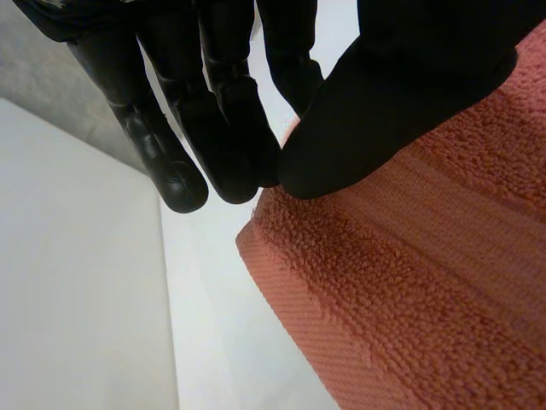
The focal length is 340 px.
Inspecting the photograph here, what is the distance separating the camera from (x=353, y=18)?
353 mm

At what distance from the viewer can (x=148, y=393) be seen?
0.280m

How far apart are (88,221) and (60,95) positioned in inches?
10.64

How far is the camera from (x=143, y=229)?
1.568ft

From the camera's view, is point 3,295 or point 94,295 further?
point 94,295

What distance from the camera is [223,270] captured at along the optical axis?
1.060 feet

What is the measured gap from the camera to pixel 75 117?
56.8 cm

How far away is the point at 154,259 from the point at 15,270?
0.158 metres

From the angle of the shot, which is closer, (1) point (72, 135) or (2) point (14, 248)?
(2) point (14, 248)

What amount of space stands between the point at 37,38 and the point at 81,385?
51.0cm

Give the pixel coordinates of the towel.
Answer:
(426, 291)

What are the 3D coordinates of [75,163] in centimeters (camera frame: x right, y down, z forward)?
(-30.1, -6.7, 50.5)

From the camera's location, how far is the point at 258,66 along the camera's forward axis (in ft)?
1.678

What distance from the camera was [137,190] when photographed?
567 millimetres

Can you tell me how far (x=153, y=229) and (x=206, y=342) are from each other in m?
0.250

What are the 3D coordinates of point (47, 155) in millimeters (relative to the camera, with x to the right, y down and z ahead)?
(-322, -74, 472)

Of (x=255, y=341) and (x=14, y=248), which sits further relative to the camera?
(x=14, y=248)

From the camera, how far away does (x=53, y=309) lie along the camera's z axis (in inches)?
11.39
